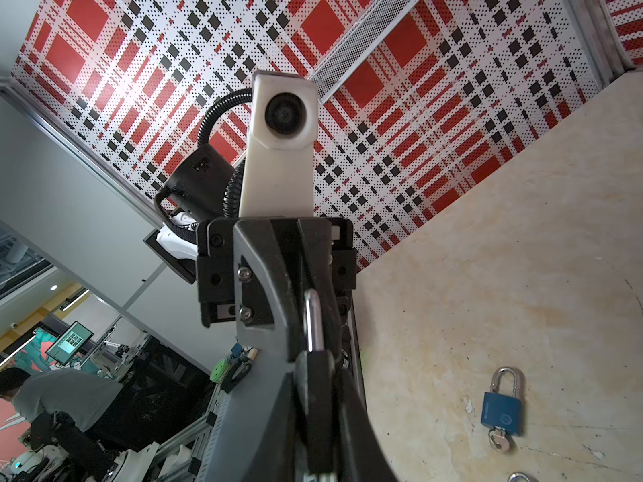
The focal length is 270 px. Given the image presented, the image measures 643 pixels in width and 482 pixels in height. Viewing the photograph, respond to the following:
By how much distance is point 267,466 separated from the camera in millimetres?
59

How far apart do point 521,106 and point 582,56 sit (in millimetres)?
136

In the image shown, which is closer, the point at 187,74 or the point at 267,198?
the point at 267,198

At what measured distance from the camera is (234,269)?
14.7 centimetres

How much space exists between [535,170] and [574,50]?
28.5 centimetres

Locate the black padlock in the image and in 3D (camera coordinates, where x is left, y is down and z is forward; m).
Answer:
[315, 392], at (0.002, 0.040, 0.077)

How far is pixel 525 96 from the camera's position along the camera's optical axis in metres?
0.636

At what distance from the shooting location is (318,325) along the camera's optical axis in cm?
9.1

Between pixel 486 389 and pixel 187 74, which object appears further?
pixel 187 74

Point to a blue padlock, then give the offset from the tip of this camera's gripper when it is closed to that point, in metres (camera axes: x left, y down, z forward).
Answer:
(502, 411), offset (-0.210, 0.133, 0.225)

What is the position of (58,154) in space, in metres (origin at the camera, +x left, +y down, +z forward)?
(0.707, -0.217, 0.695)

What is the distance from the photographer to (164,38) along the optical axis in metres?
0.585

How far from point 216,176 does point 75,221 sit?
2.829 feet

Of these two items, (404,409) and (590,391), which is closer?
(590,391)

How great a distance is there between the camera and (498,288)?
441mm

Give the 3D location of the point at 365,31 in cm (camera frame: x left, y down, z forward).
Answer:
(-8.7, -39.6, 54.2)

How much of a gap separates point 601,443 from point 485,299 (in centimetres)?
19.9

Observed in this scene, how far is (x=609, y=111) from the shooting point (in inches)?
20.35

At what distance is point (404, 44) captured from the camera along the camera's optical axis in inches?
23.26
